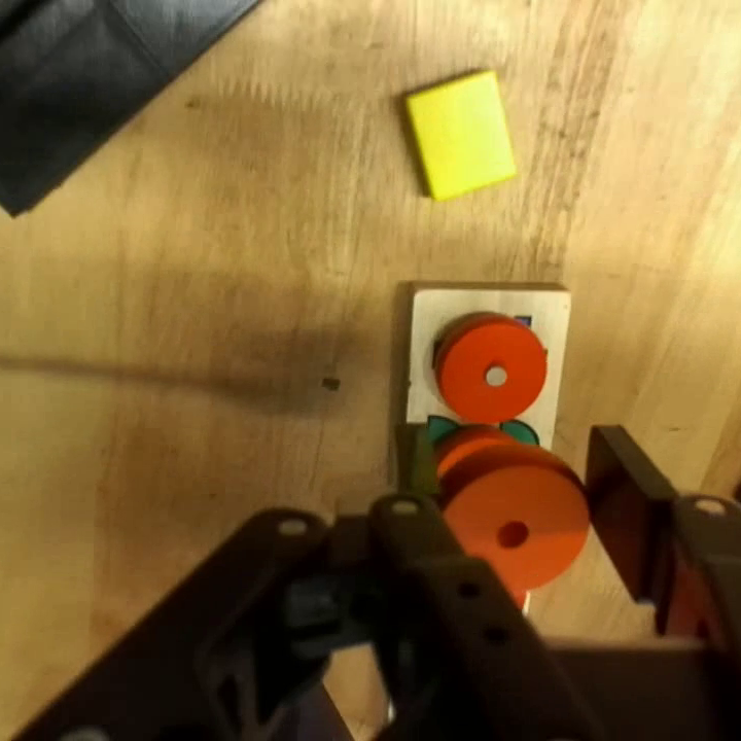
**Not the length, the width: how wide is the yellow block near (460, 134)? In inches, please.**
1.1

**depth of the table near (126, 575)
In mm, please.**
293

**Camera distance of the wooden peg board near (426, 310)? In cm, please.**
24.6

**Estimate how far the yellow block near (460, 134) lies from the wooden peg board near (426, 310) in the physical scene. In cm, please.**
5.5

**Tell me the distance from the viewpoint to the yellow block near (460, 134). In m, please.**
0.229

